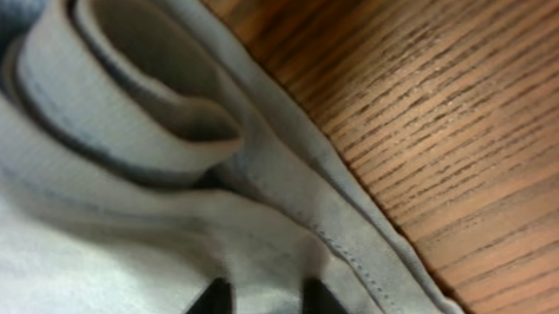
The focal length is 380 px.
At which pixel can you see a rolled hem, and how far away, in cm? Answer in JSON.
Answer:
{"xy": [128, 78], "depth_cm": 6.2}

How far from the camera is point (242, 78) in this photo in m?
0.067

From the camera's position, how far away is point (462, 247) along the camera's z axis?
0.317ft

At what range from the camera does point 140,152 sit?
0.223ft

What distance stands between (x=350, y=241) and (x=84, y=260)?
6.3 centimetres

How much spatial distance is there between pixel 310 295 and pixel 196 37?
58 millimetres

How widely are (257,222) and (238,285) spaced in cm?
2.2

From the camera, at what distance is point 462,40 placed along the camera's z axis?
2.53 inches

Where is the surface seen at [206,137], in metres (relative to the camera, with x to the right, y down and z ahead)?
(-0.014, -0.004, 0.071)

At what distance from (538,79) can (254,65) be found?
0.163ft

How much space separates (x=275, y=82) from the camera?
0.068m

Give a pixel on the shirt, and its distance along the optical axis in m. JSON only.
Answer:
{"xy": [32, 242], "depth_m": 0.082}

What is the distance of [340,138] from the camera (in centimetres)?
7.7

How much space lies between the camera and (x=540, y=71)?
0.067 m

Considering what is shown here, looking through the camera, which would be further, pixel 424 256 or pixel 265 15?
pixel 424 256

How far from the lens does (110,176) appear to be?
7.0cm

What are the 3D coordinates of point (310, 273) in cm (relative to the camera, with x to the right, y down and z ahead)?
(0.8, 2.9, 9.5)

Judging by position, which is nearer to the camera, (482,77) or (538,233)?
(482,77)
